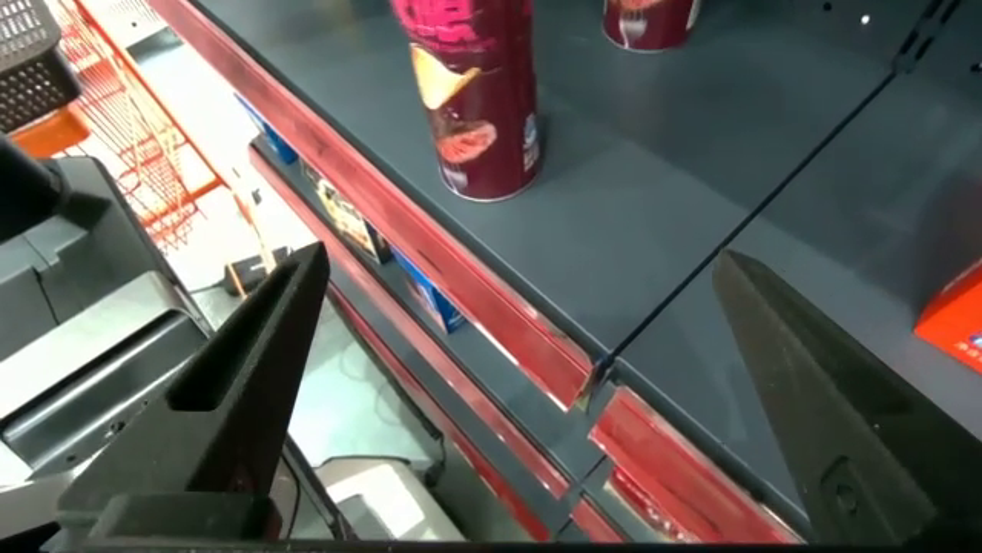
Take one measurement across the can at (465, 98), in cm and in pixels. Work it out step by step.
Real size ≈ 6.2 cm
Endpoints: (422, 101), (536, 94)
Size in the image = sqrt((536 - 422)^2 + (101 - 94)^2) = 114 px
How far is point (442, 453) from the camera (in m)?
1.111
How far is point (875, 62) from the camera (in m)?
0.340
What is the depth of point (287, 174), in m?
0.935
